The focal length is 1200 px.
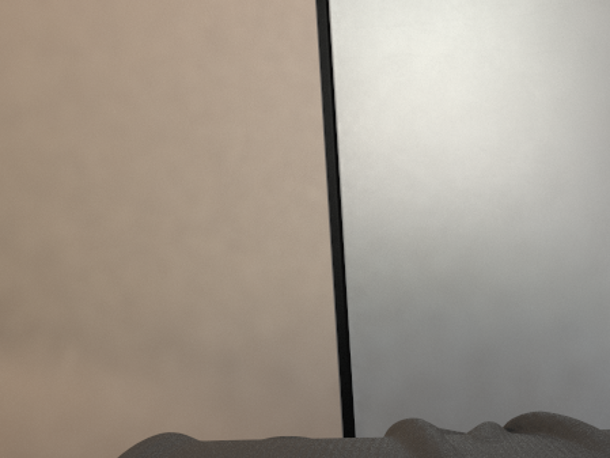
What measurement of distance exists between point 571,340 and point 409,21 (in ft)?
2.92

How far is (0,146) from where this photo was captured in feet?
10.0

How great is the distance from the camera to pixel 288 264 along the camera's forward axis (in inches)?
118

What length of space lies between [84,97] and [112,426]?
841mm

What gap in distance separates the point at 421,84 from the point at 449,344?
654mm

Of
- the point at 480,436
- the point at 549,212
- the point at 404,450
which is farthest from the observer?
the point at 549,212

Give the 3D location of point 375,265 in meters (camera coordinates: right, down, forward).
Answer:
(0.18, 0.09, 3.03)

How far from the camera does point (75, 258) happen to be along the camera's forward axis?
3052 millimetres

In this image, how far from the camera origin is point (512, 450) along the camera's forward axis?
1179 millimetres

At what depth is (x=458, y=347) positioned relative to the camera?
302 cm

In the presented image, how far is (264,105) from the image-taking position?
9.76 ft

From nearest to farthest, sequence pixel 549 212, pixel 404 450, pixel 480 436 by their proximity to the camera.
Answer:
pixel 404 450
pixel 480 436
pixel 549 212

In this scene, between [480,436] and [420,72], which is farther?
[420,72]

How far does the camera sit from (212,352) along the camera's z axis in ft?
9.94

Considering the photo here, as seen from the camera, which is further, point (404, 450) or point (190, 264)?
point (190, 264)

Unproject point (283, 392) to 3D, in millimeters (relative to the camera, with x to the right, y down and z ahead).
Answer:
(-55, 407, 3017)

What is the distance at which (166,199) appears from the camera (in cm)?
302

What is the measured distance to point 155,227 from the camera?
3.03m

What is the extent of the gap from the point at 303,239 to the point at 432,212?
1.09ft

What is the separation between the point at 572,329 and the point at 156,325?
1.04 m

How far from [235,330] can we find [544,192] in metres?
0.84

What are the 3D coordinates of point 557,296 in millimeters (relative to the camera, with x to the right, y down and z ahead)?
(626, 167, 2983)
